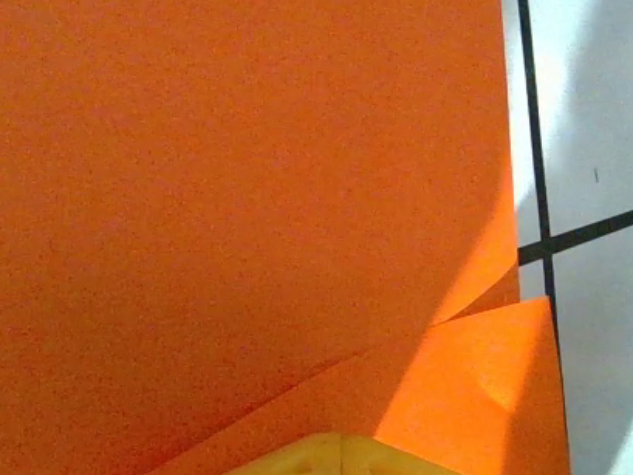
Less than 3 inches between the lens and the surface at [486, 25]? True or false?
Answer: false
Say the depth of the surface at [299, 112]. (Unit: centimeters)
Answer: 9 centimeters
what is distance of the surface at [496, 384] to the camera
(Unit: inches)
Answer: 5 inches
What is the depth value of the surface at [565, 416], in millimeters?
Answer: 139 millimeters
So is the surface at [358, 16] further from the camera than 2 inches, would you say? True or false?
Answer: true
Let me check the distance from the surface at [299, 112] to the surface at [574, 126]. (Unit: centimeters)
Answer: 8 centimeters
